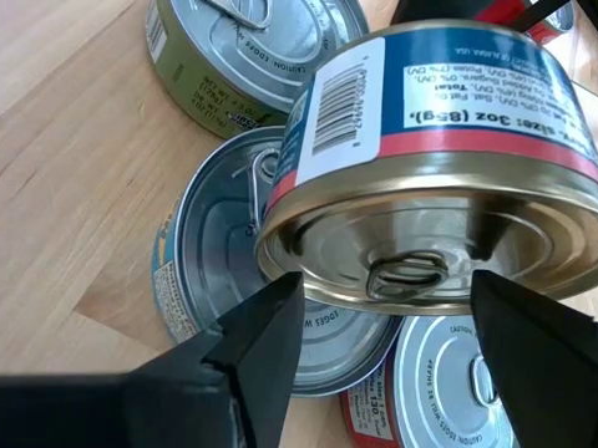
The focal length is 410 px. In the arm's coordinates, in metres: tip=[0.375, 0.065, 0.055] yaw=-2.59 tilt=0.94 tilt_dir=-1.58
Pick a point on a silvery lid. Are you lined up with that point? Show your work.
Silvery lid: pixel (213, 286)
Where the gripper would land if it went straight down: (379, 291)
Gap right in the image ≈ -0.033 m
Gap up in the image ≈ 0.003 m
Image right, in the arm's axes = (cos(yaw), sin(yaw)) = (cos(-2.59), sin(-2.59)) = (-0.852, -0.524)
Image up, in the arm's axes = (-sin(yaw), cos(yaw)) = (0.524, -0.852)
Move = gap right · image right + gap up · image up = -0.033 · (-0.852, -0.524) + 0.003 · (0.524, -0.852) = (0.030, 0.015) m
Goal = tip + move = (0.375, 0.065) + (0.030, 0.015) = (0.405, 0.080) m
Length of the move = √(0.030² + 0.015²) = 0.034 m
Lined up (within 0.02 m)? 0.034 ≥ 0.02, so no
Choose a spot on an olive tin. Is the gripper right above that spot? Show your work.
Olive tin: pixel (246, 50)
Where the gripper would land if it went straight down: (379, 291)
Gap right in the image ≈ -0.035 m
Gap up in the image ≈ 0.085 m
Image right, in the arm's axes = (cos(yaw), sin(yaw)) = (cos(-2.59), sin(-2.59)) = (-0.852, -0.524)
Image up, in the arm's axes = (-sin(yaw), cos(yaw)) = (0.524, -0.852)
Move = gap right · image right + gap up · image up = -0.035 · (-0.852, -0.524) + 0.085 · (0.524, -0.852) = (0.074, -0.054) m
Goal = tip + move = (0.375, 0.065) + (0.074, -0.054) = (0.449, 0.011) m
Length of the move = √(0.074² + (-0.054)²) = 0.092 m
Lined up (within 0.02 m)? 0.092 ≥ 0.02, so no
